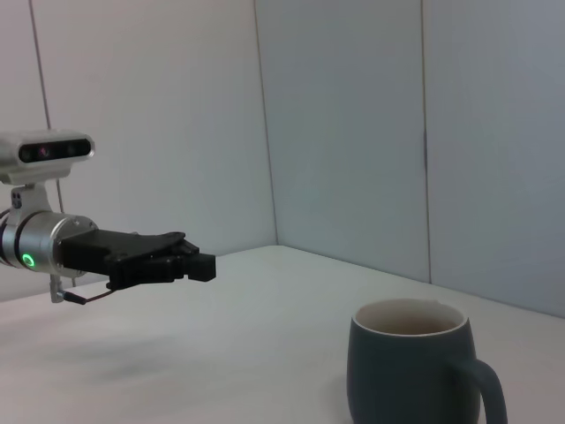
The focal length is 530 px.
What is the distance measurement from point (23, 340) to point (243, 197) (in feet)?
1.569

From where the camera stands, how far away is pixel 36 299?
80.0cm

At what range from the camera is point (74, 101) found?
0.847m

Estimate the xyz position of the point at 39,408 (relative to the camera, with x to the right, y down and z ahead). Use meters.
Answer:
(-0.216, 0.170, 0.468)

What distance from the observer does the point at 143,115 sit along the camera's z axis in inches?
35.62

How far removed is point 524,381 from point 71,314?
1.816 feet

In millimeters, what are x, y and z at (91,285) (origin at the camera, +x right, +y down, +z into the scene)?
(-314, 116, 858)

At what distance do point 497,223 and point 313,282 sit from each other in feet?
0.909

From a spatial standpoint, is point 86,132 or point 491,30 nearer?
point 491,30

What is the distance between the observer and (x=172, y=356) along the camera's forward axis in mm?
559

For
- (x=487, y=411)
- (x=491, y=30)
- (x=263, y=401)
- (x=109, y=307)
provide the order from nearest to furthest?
(x=487, y=411)
(x=263, y=401)
(x=491, y=30)
(x=109, y=307)

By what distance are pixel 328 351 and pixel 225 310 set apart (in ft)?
0.626

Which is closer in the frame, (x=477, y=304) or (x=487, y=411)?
(x=487, y=411)

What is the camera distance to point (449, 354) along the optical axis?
344mm

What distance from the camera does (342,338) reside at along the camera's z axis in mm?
571

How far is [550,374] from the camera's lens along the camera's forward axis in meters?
0.467

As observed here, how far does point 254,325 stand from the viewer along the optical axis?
628 mm

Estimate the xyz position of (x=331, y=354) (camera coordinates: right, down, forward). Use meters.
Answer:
(0.043, 0.141, 0.535)

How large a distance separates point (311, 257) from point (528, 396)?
1.740 feet

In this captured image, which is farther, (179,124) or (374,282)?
(179,124)

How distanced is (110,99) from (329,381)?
612 millimetres

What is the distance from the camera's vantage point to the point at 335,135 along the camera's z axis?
850mm

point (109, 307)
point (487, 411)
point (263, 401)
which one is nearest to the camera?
point (487, 411)
